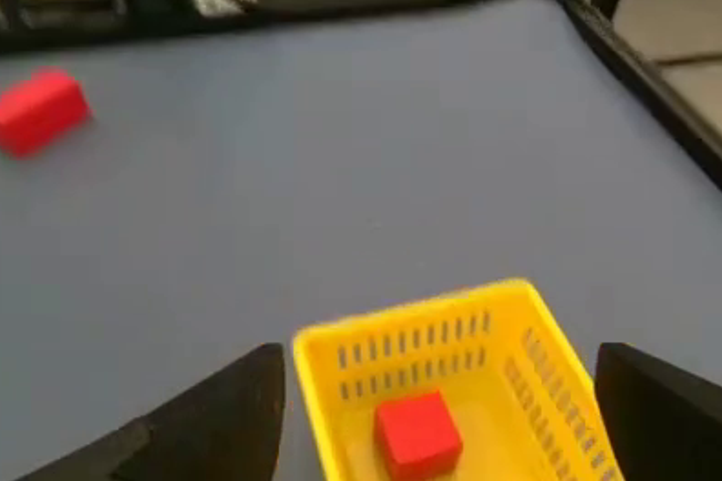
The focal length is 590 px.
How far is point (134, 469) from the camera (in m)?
0.06
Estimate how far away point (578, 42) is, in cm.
50.5
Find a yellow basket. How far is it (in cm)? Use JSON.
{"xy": [473, 345], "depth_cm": 27.9}
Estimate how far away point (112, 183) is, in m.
0.37
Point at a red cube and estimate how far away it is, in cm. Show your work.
Pixel: (414, 432)
Edge pixels: (403, 400), (431, 477)
Size in pixels = sqrt((431 - 403)**2 + (477 - 400)**2) = 82 px
Real size ~ 3.5 cm
Distance = focal length * real size / size in pixels = 590 * 3.5 / 82 = 25.2 cm
